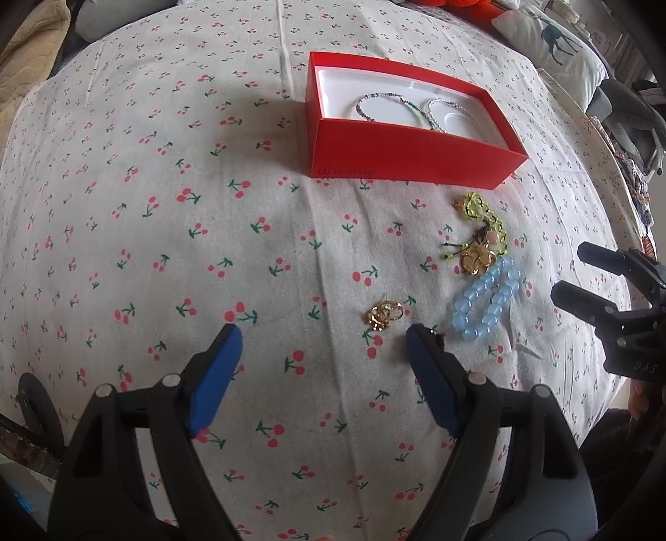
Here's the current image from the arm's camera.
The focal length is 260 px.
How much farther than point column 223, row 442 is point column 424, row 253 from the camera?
around 2 inches
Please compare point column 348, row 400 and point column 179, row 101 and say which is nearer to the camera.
point column 348, row 400
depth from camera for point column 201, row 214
around 6 inches
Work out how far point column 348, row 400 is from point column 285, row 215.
around 5 inches
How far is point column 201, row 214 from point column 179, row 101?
around 6 inches
